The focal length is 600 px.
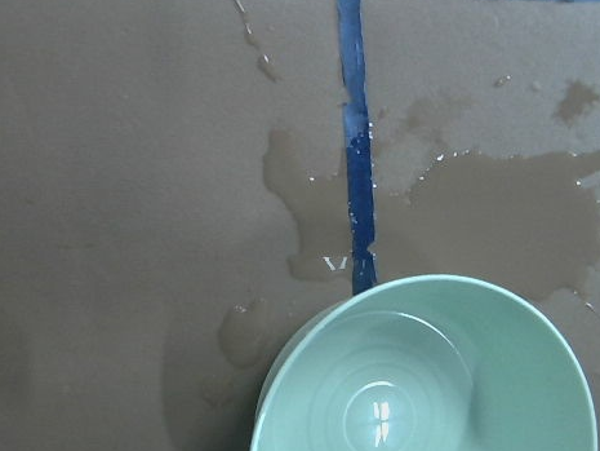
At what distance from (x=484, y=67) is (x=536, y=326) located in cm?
10.5

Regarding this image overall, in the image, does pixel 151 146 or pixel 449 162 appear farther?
pixel 449 162

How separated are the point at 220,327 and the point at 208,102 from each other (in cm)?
8.0

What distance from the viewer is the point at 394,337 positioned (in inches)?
8.90

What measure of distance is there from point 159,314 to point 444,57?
0.147m

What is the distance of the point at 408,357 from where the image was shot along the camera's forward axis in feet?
0.750

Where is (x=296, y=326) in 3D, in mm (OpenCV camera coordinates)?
(-1, 37, 222)

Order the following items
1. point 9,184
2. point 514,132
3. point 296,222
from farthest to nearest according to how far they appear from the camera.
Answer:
point 514,132 → point 296,222 → point 9,184

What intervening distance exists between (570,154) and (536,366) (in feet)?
0.310

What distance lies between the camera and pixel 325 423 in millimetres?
220

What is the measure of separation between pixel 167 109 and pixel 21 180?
2.12 inches

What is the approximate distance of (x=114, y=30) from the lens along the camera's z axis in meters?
0.203

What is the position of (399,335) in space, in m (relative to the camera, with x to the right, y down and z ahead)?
(0.037, 0.041, 0.226)

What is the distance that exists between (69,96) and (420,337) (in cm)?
15.3

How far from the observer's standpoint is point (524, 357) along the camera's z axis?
212mm

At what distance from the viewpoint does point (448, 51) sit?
0.237 metres

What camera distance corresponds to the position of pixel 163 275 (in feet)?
0.686

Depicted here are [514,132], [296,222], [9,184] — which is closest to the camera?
[9,184]

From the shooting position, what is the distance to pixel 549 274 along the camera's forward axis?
25.0cm

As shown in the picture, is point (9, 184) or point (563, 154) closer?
point (9, 184)

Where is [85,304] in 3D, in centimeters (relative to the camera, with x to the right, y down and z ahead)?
(-7.3, 2.7, 20.2)

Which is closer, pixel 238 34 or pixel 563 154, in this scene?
pixel 238 34

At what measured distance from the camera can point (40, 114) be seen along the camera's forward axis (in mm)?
198
